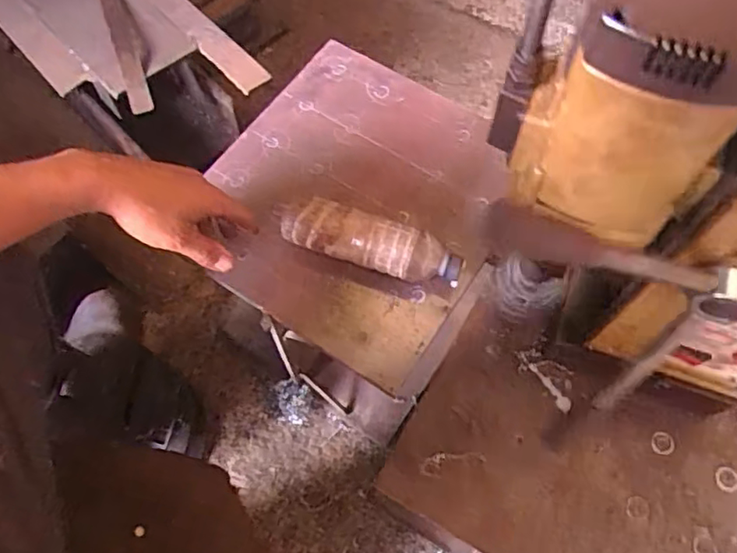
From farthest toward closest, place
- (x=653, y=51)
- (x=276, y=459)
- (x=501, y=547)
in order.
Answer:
1. (x=276, y=459)
2. (x=501, y=547)
3. (x=653, y=51)

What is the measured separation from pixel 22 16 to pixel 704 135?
1042 millimetres

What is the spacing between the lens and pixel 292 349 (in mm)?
1056

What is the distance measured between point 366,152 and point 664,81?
562mm

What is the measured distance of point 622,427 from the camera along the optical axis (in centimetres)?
70.1

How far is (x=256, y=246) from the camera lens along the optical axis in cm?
77.3

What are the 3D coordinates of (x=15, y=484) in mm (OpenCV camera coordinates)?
(-268, 158, 460)

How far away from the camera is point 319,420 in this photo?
108.9 cm

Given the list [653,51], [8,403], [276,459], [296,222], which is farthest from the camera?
[276,459]

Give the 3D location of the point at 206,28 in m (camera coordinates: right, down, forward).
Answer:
(-0.263, -0.402, 0.980)

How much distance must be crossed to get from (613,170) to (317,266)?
17.70 inches

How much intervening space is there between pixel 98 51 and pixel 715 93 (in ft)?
3.006

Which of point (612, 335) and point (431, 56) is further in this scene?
point (431, 56)

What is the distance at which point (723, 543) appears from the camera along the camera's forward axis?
64.1 cm

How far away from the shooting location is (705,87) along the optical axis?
1.018 feet

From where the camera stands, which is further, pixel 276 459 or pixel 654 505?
pixel 276 459

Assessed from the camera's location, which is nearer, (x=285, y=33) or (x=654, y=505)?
(x=654, y=505)

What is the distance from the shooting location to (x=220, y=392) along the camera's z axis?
1.116 m

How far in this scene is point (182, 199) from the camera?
1.677 ft

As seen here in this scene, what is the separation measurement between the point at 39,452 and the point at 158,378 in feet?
1.432

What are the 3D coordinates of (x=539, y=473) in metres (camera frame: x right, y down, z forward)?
(0.188, 0.216, 0.665)

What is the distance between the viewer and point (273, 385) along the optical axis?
111.6 cm

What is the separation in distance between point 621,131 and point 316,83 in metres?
0.632
